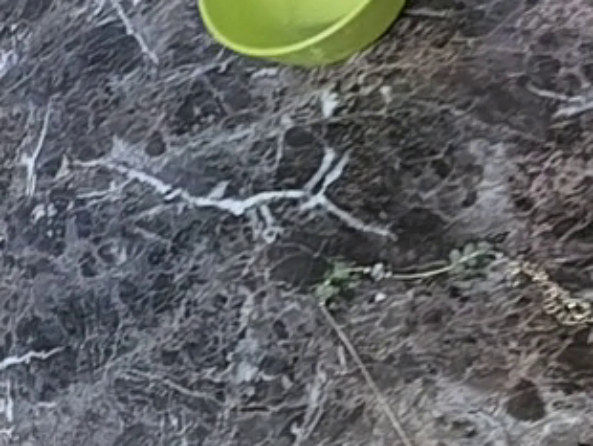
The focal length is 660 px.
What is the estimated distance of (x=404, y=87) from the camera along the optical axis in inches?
11.86

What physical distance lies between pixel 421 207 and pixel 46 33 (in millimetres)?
343

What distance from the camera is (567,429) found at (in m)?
0.232

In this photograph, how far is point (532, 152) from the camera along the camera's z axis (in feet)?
0.862

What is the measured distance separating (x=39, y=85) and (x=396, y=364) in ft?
1.116

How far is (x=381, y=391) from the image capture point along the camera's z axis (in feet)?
0.904

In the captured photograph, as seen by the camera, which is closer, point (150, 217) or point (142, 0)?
point (150, 217)

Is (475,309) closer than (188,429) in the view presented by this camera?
Yes

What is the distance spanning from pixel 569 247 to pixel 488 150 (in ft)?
0.183

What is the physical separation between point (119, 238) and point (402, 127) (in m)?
0.180

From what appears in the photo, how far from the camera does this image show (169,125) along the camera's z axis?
37.6cm

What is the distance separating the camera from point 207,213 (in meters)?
0.346

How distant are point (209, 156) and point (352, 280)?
113mm

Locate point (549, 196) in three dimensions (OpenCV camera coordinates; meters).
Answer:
(0.104, -0.010, 0.255)

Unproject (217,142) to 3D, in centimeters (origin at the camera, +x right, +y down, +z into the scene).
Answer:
(-4.3, -4.4, 35.4)

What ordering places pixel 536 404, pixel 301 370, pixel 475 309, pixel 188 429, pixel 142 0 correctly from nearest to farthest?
pixel 536 404, pixel 475 309, pixel 301 370, pixel 188 429, pixel 142 0

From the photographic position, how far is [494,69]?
0.279 meters

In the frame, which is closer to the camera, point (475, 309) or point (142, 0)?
point (475, 309)

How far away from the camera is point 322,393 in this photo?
0.949 ft

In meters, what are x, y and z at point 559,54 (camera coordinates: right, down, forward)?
(0.115, -0.072, 0.264)

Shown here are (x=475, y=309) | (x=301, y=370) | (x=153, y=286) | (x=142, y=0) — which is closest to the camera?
(x=475, y=309)

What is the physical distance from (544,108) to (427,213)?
6.8 cm

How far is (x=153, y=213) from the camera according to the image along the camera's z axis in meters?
0.367
